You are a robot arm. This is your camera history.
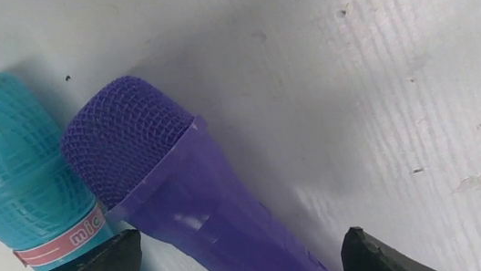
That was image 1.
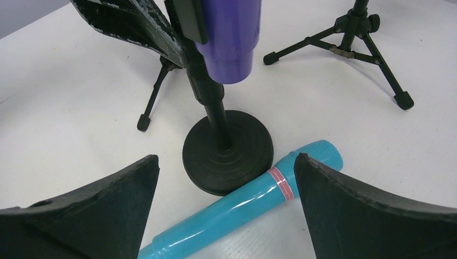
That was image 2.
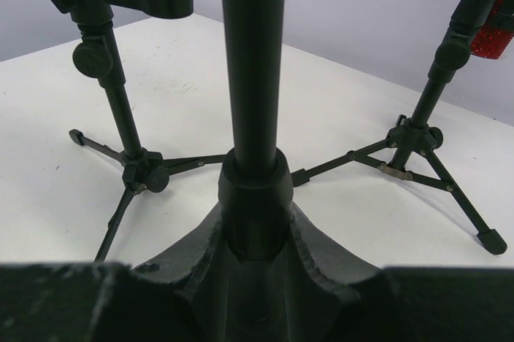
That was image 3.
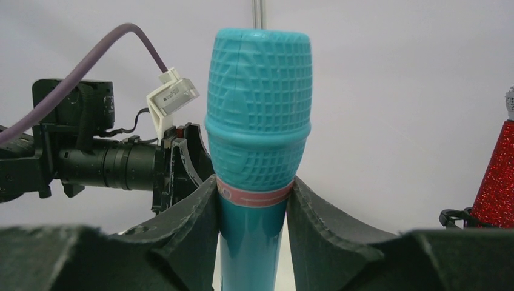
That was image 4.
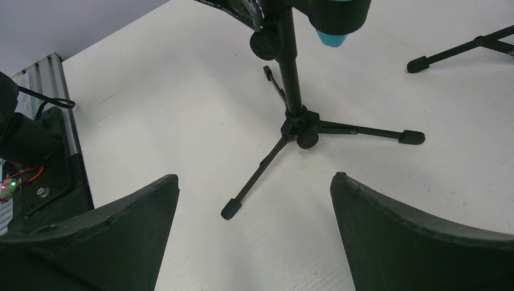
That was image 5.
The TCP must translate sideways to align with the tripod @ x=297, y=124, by 0.040m to the right.
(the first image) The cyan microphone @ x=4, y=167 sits 0.085m from the gripper's fingertips.
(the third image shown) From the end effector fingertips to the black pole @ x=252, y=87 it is 0.086m.
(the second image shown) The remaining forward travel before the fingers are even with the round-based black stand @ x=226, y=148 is 0.076m.
